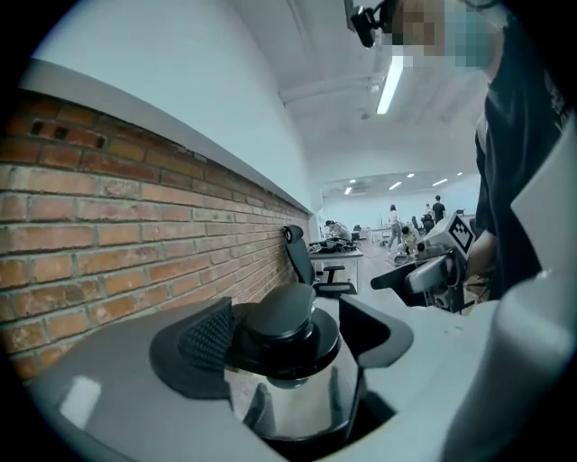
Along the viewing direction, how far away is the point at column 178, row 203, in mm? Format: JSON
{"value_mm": 381}
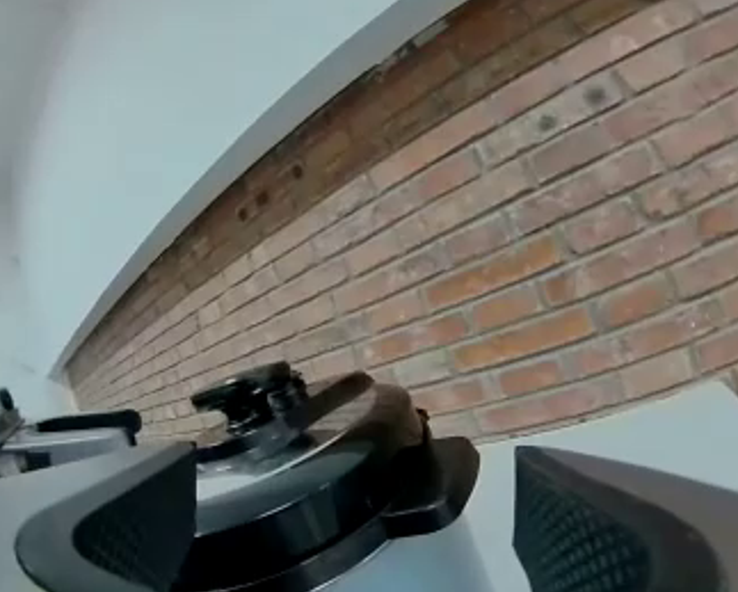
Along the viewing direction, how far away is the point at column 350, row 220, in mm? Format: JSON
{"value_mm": 647}
